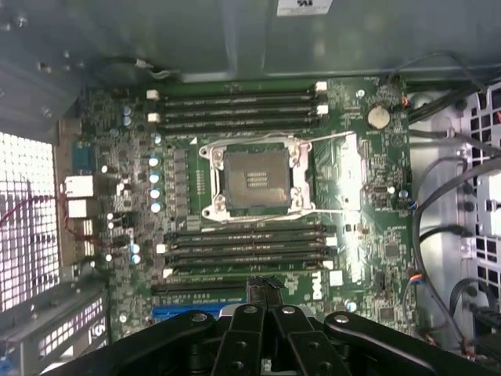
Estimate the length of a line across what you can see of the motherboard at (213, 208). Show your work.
Real size ≈ 29.5 cm
Opposite edges: (69, 212), (414, 203)
Size in the image = √((414 − 69)² + (212 − 203)²) = 345 px
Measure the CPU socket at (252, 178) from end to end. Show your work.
Real size ≈ 8.5 cm
Opposite edges: (210, 181), (305, 176)
Size in the image = √((305 − 210)² + (181 − 176)²) = 95 px
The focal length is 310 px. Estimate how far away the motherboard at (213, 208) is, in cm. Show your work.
Depth = focal length × real size ÷ size in the image = 310 × 29.5 ÷ 345 = 26.5 cm
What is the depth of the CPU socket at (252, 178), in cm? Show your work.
Depth = focal length × real size ÷ size in the image = 310 × 8.5 ÷ 95 = 27.7 cm
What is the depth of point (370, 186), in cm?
28.3
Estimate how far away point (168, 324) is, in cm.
9.5
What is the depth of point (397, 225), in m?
0.28
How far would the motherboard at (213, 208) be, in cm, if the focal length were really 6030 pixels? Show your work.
Depth = focal length × real size ÷ size in the image = 6030 × 29.5 ÷ 345 = 515.6 cm
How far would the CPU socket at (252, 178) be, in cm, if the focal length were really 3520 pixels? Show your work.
Depth = focal length × real size ÷ size in the image = 3520 × 8.5 ÷ 95 = 314.9 cm
